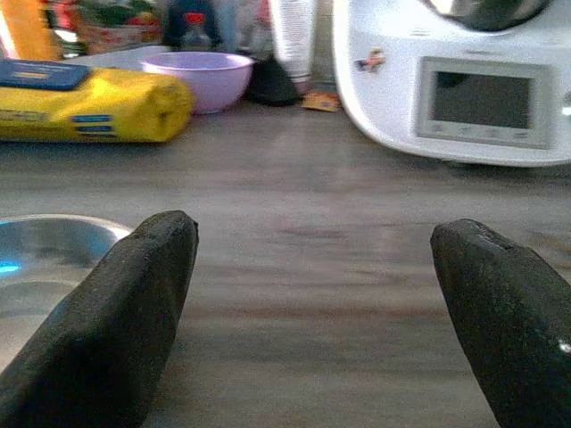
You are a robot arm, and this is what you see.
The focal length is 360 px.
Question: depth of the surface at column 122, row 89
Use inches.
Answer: The z-distance from the camera to the surface at column 122, row 89 is 12.9 in.

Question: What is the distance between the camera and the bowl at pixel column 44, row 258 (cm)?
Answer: The depth of the bowl at pixel column 44, row 258 is 19.5 cm.

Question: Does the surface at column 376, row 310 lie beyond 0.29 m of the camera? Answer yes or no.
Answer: no

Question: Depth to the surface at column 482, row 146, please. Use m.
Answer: The distance between the lens and the surface at column 482, row 146 is 0.330 m.

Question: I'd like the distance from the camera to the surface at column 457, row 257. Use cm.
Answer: The distance between the lens and the surface at column 457, row 257 is 8.7 cm.

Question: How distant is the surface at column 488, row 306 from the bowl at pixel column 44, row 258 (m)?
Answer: The surface at column 488, row 306 lies at a distance from the bowl at pixel column 44, row 258 of about 0.212 m.

